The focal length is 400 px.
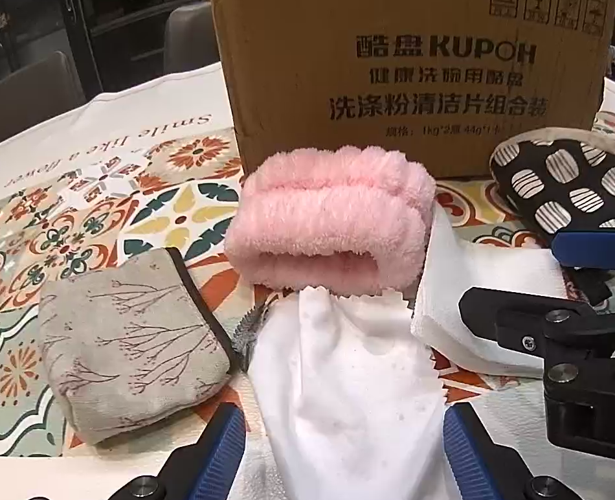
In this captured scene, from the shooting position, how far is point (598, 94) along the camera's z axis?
19.4 cm

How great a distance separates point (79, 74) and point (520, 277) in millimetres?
1694

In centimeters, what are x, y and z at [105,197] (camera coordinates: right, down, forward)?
(-16.1, -4.6, 28.9)

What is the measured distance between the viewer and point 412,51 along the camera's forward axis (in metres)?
0.183

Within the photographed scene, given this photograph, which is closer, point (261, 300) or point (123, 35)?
point (261, 300)

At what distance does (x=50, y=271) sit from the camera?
0.226m

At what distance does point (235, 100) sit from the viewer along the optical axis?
0.198m

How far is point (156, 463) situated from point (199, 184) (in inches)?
7.65

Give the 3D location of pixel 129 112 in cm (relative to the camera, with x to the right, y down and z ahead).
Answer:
(-23.1, -18.4, 46.0)

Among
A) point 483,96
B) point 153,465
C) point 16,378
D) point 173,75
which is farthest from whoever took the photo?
point 173,75

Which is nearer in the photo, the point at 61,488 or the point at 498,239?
the point at 61,488

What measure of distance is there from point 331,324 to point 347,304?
0.46 inches

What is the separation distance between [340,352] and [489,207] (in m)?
0.135

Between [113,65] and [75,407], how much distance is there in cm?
361.0

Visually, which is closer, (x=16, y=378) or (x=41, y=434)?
(x=41, y=434)

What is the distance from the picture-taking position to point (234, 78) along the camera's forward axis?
19.0 cm

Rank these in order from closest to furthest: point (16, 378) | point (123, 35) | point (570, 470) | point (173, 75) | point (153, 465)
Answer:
point (570, 470)
point (153, 465)
point (16, 378)
point (173, 75)
point (123, 35)

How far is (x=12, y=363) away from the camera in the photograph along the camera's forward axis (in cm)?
17.1

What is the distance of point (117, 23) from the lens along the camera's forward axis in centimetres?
267.2

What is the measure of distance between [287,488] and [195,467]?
0.046 metres

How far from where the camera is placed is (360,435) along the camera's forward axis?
12.3 centimetres

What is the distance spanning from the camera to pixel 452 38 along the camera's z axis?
0.178 meters

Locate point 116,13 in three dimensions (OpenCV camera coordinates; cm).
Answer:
(-173.6, -217.6, 282.0)
